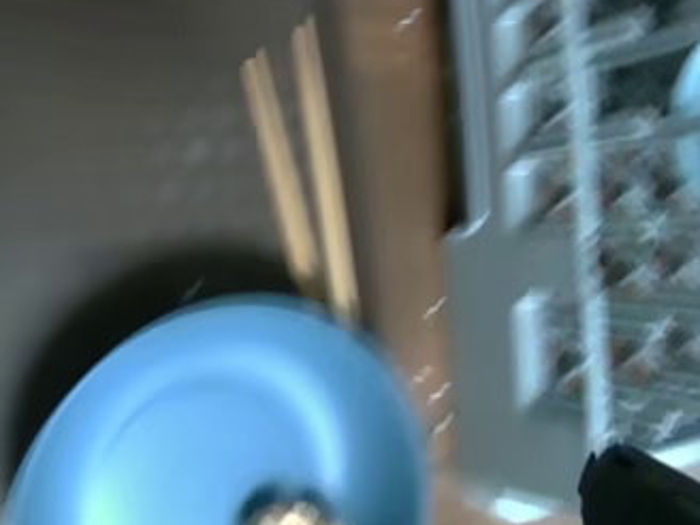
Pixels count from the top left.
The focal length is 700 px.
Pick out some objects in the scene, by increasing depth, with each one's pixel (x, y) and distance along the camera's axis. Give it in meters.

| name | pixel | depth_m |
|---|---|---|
| wooden chopstick | [280, 169] | 0.368 |
| wooden chopstick | [327, 182] | 0.378 |

